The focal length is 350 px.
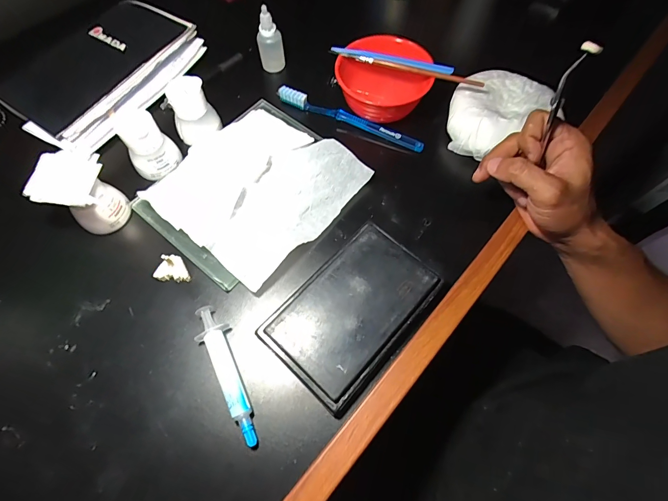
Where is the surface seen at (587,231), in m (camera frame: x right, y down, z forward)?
(0.227, -0.017, 0.317)

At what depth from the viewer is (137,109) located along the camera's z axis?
35.6 cm

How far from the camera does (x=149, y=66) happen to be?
16.51 inches

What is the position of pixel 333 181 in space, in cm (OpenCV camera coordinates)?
(-0.1, -7.5, 38.2)

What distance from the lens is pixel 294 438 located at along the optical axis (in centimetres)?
28.9

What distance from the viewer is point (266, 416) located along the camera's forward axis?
0.973 ft

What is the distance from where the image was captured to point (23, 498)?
27.1 centimetres

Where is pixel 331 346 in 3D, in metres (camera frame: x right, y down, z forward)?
(-0.002, 0.081, 0.299)

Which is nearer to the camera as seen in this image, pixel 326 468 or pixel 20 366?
pixel 326 468

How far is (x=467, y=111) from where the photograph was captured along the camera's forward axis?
1.275 feet

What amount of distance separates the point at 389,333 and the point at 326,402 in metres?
0.08

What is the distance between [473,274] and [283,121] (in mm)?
274

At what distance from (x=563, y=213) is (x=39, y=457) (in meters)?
0.47

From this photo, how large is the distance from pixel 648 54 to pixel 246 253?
58.9cm

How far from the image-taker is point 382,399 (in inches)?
11.76

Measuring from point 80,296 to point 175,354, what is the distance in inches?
4.52

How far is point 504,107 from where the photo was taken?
15.65 inches

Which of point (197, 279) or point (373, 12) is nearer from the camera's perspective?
point (197, 279)

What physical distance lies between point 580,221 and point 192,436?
14.88 inches

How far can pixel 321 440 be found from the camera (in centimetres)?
28.8

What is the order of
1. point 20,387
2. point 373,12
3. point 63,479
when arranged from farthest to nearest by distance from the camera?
point 373,12 > point 20,387 > point 63,479

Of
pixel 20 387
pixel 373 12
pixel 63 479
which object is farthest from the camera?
pixel 373 12

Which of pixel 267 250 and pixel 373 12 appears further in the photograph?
pixel 373 12
